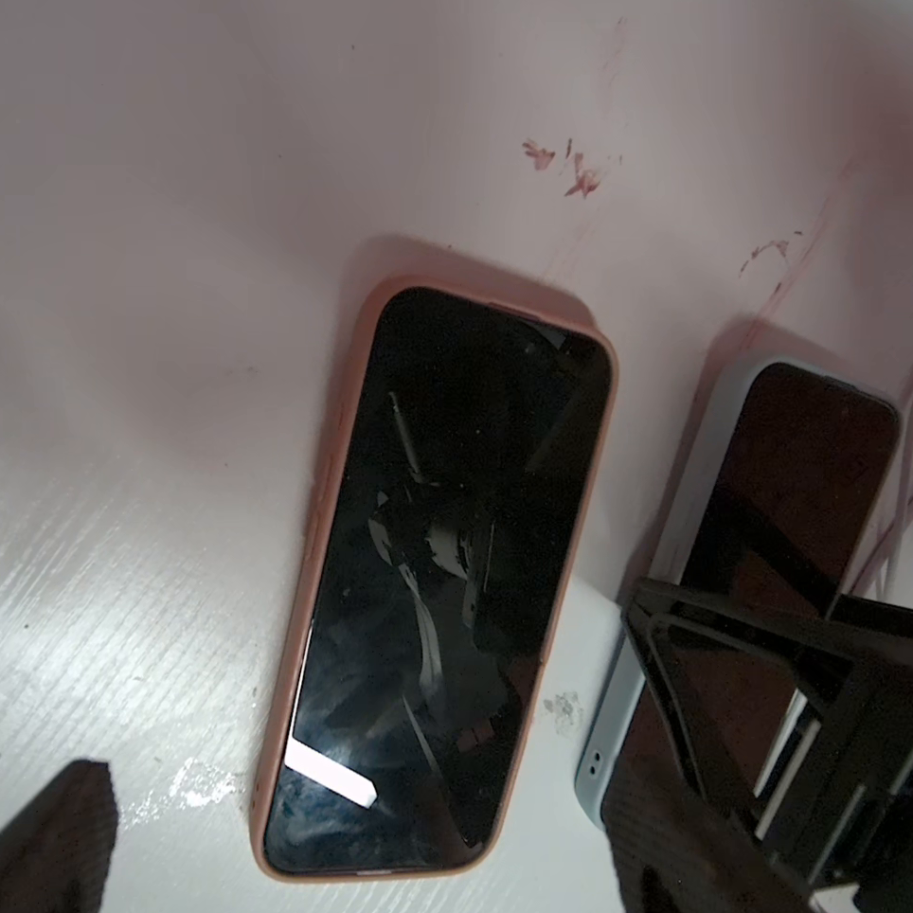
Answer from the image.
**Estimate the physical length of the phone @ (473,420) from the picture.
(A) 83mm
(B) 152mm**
(B) 152mm

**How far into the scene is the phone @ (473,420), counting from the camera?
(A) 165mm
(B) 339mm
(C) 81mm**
(A) 165mm

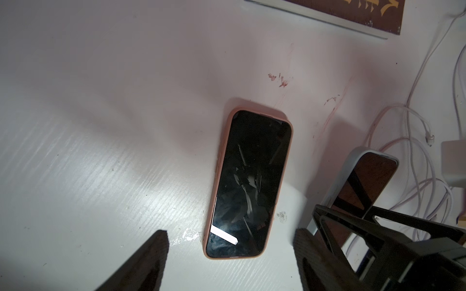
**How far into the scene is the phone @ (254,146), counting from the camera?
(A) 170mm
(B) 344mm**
(A) 170mm

